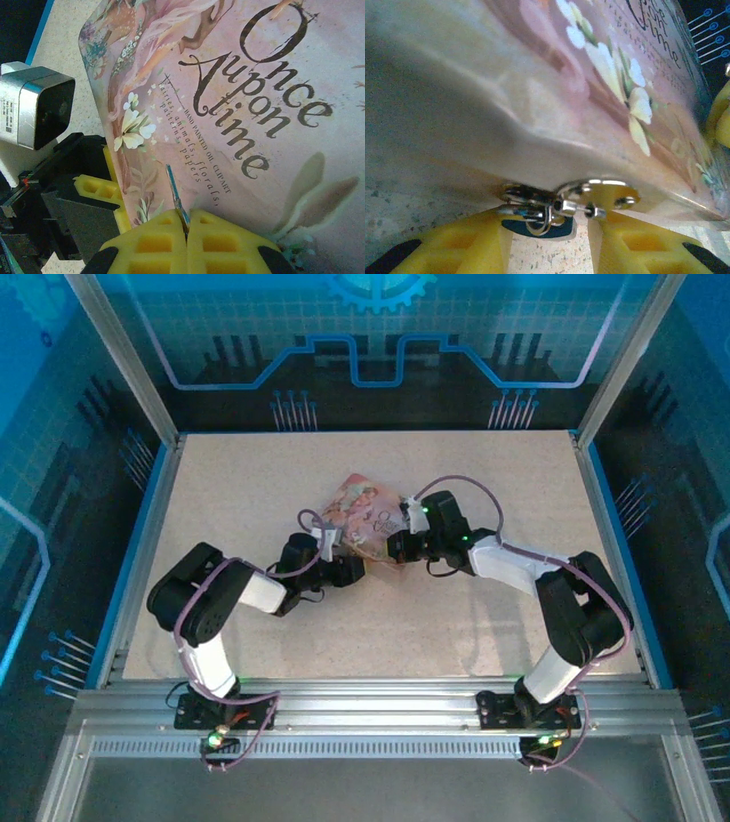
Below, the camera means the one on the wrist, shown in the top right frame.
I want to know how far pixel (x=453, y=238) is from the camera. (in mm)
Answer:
70 millimeters
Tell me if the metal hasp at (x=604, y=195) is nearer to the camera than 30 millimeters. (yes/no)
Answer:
no
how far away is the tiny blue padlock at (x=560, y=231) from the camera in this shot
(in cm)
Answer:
8.1 centimeters
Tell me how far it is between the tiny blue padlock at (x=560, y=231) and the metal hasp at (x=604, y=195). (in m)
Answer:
0.030 meters
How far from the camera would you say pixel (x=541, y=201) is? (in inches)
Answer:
2.7 inches
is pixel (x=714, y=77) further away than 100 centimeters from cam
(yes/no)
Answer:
no
